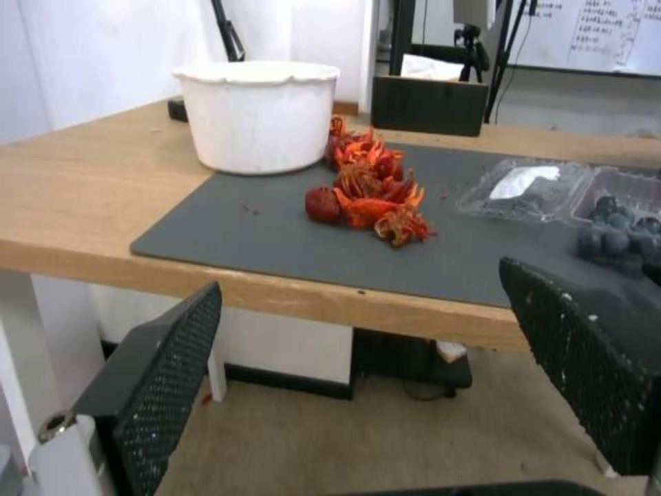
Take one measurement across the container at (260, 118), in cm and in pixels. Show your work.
True size ≈ 18.1 cm
Opposite edges: (188, 118), (330, 118)
Size in pixels = 330 − 188 = 142 px
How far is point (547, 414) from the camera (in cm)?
116.7
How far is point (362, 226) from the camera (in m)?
0.323
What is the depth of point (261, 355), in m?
1.180
